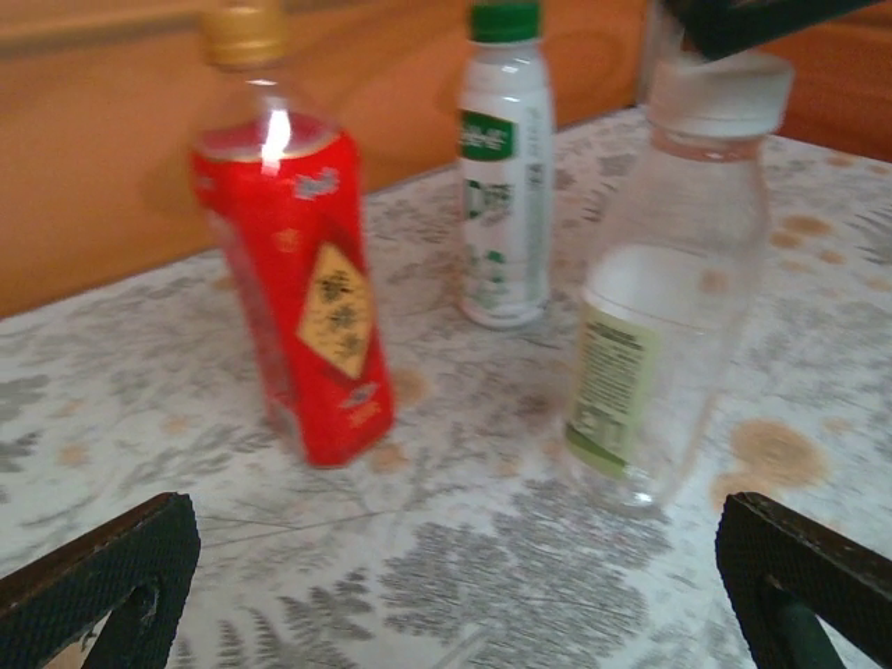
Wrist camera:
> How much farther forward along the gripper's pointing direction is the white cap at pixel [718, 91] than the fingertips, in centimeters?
11.0
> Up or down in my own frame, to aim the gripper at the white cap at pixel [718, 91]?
up
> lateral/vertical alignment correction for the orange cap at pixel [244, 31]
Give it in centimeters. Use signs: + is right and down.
-7.2, -8.3
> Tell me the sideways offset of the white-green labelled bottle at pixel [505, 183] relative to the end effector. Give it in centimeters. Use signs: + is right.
+3.0
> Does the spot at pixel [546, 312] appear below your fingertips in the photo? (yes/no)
No.
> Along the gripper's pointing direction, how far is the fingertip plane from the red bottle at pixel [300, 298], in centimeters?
14.0
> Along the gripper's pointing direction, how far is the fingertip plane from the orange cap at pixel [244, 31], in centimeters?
13.7
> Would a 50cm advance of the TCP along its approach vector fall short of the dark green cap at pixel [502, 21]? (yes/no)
No.
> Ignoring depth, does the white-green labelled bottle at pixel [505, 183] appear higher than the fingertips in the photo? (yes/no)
Yes.
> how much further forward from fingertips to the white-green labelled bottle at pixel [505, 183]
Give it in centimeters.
25.2
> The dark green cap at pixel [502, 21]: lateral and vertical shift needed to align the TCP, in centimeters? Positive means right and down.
+2.4, -9.2
